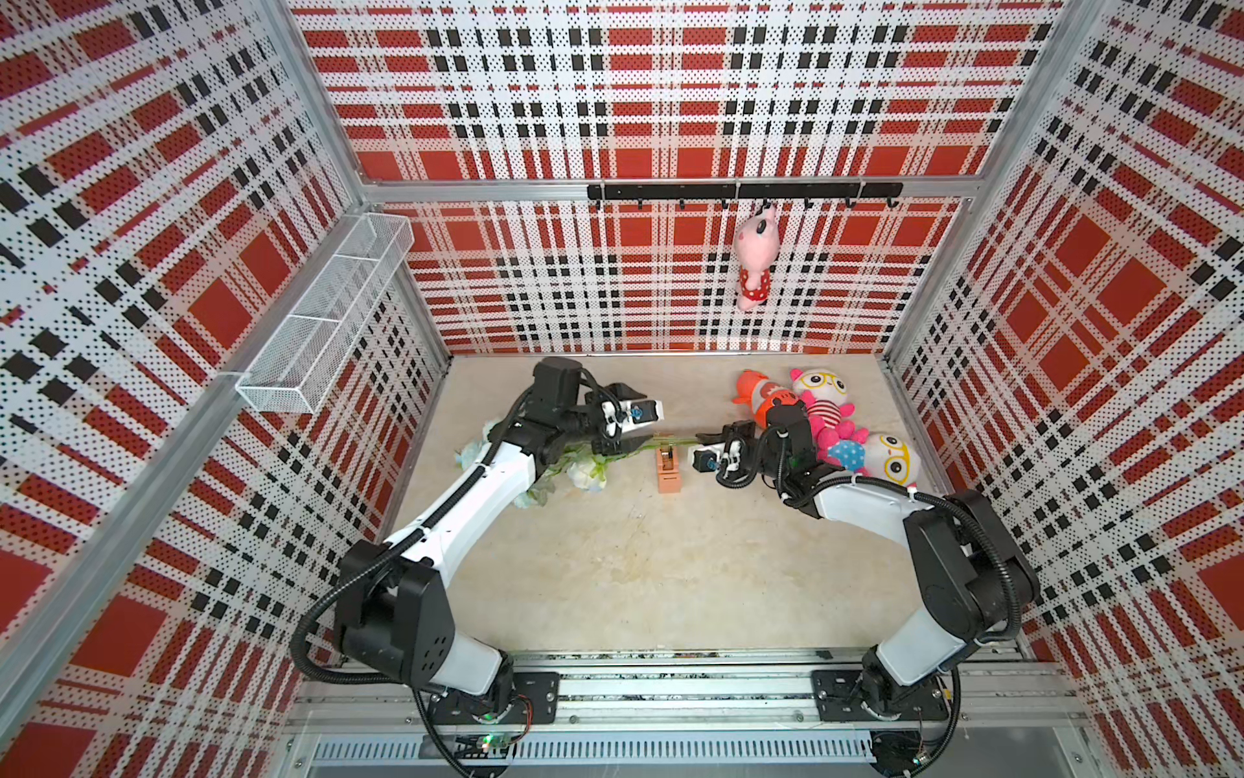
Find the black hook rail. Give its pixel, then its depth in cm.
(598, 192), 89.4 cm
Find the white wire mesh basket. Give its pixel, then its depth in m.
(368, 259), 0.796 m
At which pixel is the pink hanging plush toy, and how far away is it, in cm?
(756, 238), 91.4 cm
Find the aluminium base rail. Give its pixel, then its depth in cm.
(1029, 697), 76.5 cm
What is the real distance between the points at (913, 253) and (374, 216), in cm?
111.3
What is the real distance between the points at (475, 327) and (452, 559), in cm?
85.6
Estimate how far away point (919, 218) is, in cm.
98.2
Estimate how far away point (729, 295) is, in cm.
116.3
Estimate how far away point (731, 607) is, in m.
0.844
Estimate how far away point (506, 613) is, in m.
0.848
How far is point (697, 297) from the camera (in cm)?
116.5
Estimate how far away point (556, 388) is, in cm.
62.7
